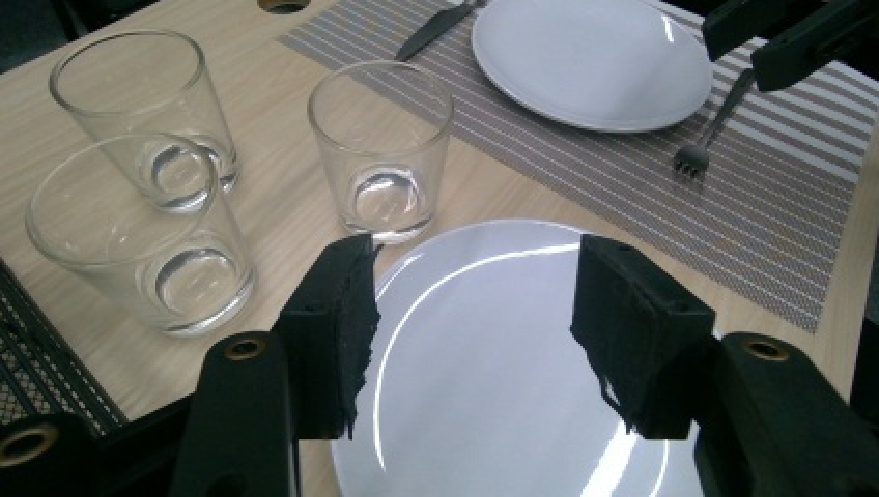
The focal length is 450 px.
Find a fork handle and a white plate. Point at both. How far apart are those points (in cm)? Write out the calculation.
Fork handle: at (743, 83), depth ≈ 38.8 cm
White plate: at (596, 61), depth ≈ 39.1 cm
Difference in the image plane ≈ 12.9 cm
Depth difference = 39.1 - 38.8 = 0.3 cm
Total distance = sqrt(difference in the image plane^2 + depth difference^2) = sqrt(12.9^2 + 0.3^2) = 12.9 cm
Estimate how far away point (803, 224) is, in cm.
31.0
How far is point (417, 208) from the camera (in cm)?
26.2
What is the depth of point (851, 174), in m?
0.34
